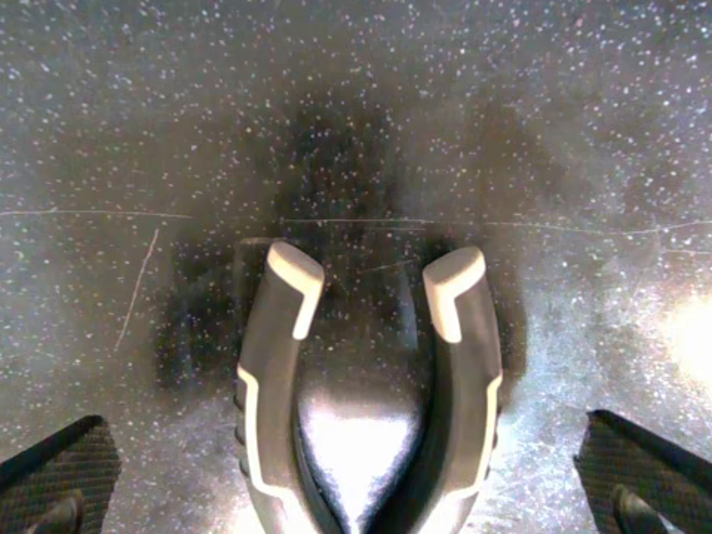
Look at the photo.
Query: What is the distance between the camera and the point at column 358, row 263?
Result: Approximately 107 mm.
Query: Tell me the distance from the camera to the point at column 370, row 218.
Result: Approximately 106 mm.
Query: Length of the straight line joining the point at column 358, row 263 and the point at column 370, row 218?
Result: Approximately 10 mm.
Query: From the camera, how far is the point at column 325, row 30?
Result: Approximately 97 mm.
Query: Find the distance between the point at column 448, row 209 and the camera.
Result: Approximately 107 mm.
